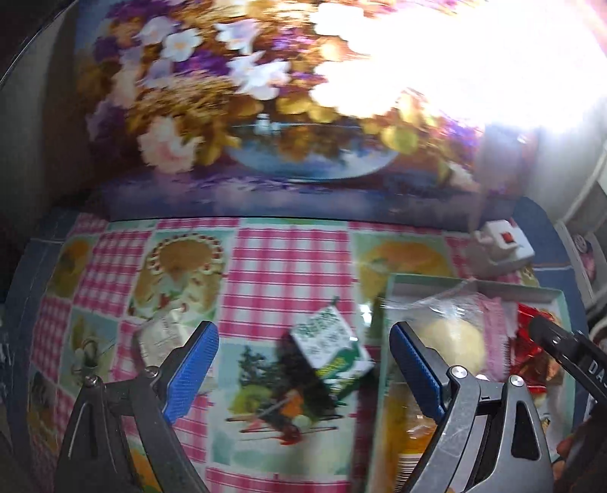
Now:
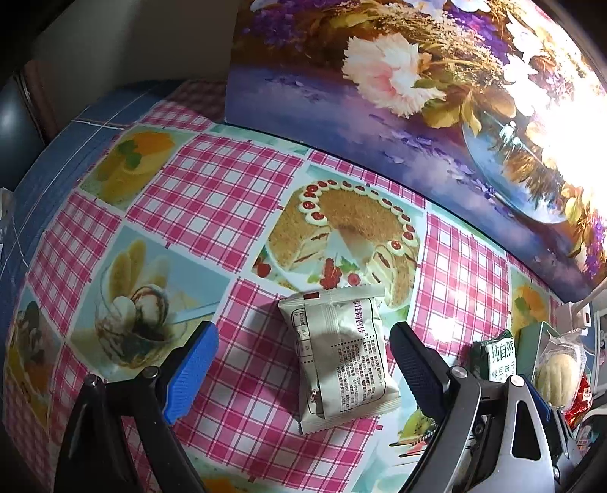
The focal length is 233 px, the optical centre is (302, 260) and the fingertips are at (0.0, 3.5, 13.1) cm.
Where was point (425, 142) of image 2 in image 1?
[211, 178]
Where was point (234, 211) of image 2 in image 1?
[118, 282]
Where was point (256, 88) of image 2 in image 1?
[116, 193]
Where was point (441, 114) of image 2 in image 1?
[209, 151]
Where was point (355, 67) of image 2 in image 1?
[150, 155]
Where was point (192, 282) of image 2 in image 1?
[104, 330]
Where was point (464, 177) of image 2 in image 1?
[254, 185]
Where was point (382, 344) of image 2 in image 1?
[184, 338]
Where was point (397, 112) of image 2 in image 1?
[184, 170]
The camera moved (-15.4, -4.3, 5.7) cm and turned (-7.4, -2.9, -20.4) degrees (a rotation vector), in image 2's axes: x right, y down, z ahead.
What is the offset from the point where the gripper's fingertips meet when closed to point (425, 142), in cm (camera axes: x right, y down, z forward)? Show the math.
Same point in image 1: (211, 178)
Lens distortion: too large to triangulate
Depth by eye ≈ 16.4 cm
Right of the camera ≈ 10.8 cm
Down from the camera ≈ -10.3 cm
From the fingertips = (right, down, depth) - fingertips = (10.8, -10.3, 16.4) - (0.0, 3.5, 13.1) = (10.8, -13.8, 3.3) cm
Would closing now pinch that exact spot? no
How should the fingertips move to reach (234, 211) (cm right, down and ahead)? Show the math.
Same point in image 1: (118, 282)
Lens distortion: too large to triangulate
Depth by eye ≈ 17.2 cm
Right of the camera ≈ -5.3 cm
Down from the camera ≈ -3.8 cm
From the fingertips = (right, down, depth) - fingertips = (-5.3, -3.8, 17.2) - (0.0, 3.5, 13.1) = (-5.3, -7.3, 4.1) cm
Would closing now pinch that exact spot? no
